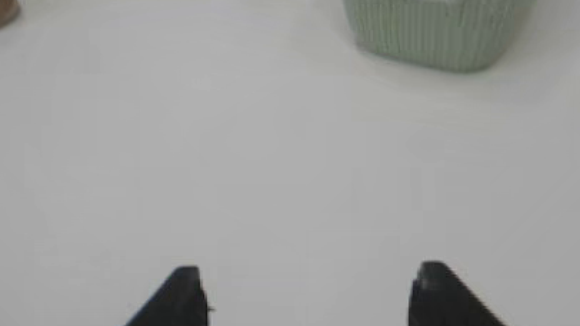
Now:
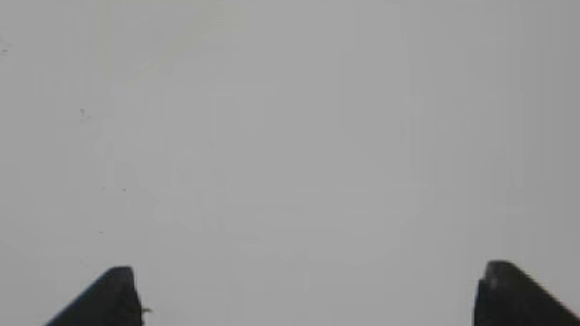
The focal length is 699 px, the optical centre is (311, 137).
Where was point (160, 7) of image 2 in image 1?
[444, 119]
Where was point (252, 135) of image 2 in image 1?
[504, 260]
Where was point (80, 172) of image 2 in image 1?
[343, 250]
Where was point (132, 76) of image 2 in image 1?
[405, 175]
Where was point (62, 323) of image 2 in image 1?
on the gripper
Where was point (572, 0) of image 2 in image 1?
out of view
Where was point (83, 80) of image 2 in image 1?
[363, 169]
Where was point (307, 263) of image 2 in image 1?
out of view
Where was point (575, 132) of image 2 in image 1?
out of view
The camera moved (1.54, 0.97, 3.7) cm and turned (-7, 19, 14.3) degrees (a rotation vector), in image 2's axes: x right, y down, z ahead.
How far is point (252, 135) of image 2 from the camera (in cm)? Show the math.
Same point in image 1: (504, 260)
Lens distortion: small
Corrected for the turn = (504, 260) rotated by (7, -19, -14.3) degrees = (281, 150)
Shift in x = 281 - 252 = 29 px
Pixels from centre = 281 - 311 = -30 px
Depth = (focal length · move right - pixels from centre · move ahead) / shift = (699 · 1.54 - (-30) · 3.7) / 29 = (1076.46 - (-111)) / 29 = 1187.46 / 29 = 40.9 cm
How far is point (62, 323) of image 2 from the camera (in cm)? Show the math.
Same point in image 1: it moves with the camera, so can't triangulate
Depth by eye ≈ 9.7 cm
